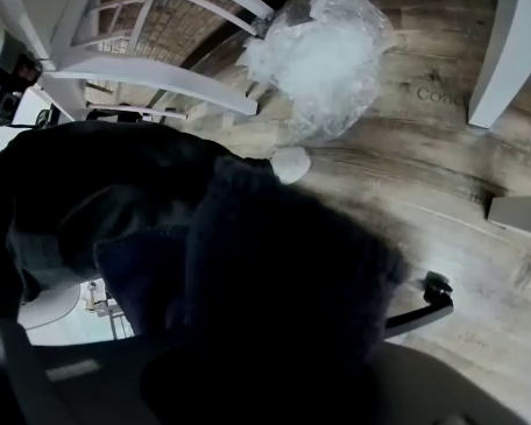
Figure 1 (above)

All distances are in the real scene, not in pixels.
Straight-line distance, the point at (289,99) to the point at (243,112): 196 mm.
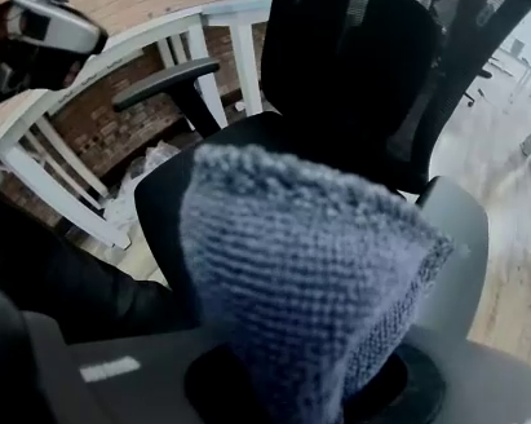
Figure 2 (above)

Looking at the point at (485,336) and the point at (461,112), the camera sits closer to the point at (485,336).
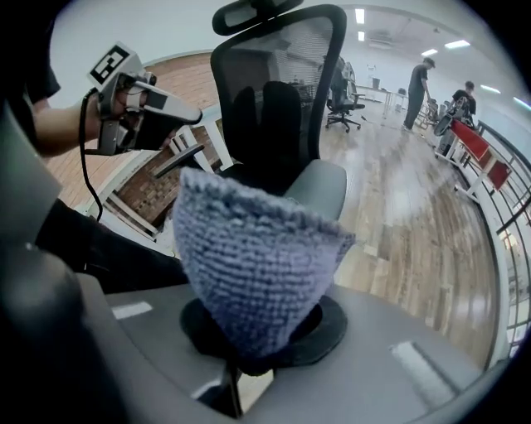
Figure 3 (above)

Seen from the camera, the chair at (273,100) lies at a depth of 318 mm.
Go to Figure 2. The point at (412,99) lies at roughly 221 mm from the camera.
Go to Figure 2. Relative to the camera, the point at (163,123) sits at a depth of 1296 mm.
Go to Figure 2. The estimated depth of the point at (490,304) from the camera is 466 mm.
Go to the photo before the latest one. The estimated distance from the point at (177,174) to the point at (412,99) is 507 mm.
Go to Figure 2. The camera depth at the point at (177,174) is 471 mm.
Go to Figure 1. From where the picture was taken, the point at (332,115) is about 474 mm away.
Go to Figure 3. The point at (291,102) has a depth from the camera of 293 mm.
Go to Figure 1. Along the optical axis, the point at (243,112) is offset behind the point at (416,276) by 335 mm.
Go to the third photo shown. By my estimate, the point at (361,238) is 729 mm from the camera.
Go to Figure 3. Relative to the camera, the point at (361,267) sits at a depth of 623 mm.
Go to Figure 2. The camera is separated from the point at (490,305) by 463 mm.
